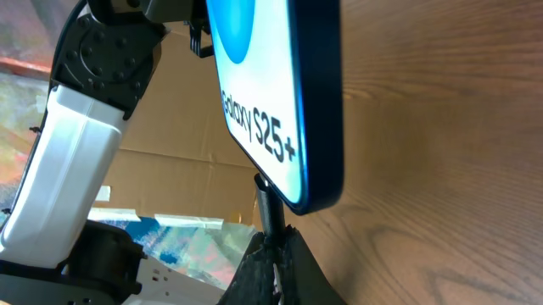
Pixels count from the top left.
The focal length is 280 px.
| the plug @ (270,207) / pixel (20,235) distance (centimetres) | 26.5 |
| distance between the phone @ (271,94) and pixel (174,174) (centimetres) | 91.2 |
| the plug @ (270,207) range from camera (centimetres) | 8.1 |
